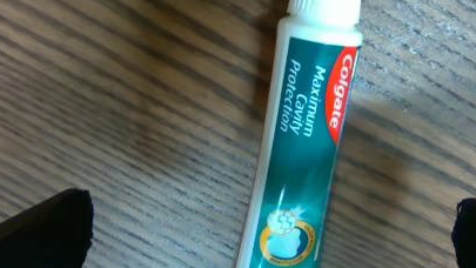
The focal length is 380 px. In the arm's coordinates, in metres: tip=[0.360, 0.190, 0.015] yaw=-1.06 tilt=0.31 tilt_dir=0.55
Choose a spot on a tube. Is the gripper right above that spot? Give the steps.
Tube: at (319, 42)
Where the gripper would land: (268, 204)
Error right in the picture ≈ 0.011 m
Error up in the picture ≈ 0.043 m
Picture right, in the arm's axes = (cos(yaw), sin(yaw)) = (cos(-1.06), sin(-1.06)) = (0.489, -0.872)
Picture up, in the arm's axes = (-sin(yaw), cos(yaw)) = (0.872, 0.489)
Move = error right × picture right + error up × picture up = 0.011 × (0.489, -0.872) + 0.043 × (0.872, 0.489) = (0.043, 0.011) m
Target = tip + move = (0.360, 0.190) + (0.043, 0.011) = (0.403, 0.201) m
Distance to move = √(0.043² + 0.011²) = 0.044 m
Lined up (within 0.02 m)? 0.044 ≥ 0.02, so no
